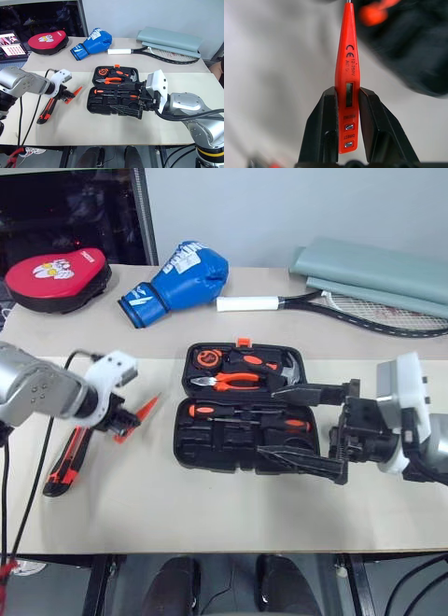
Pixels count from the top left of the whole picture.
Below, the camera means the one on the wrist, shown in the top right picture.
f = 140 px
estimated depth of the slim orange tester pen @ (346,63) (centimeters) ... 8.6
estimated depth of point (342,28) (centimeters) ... 8.7
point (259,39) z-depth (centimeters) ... 13.1
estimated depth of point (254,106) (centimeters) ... 13.4
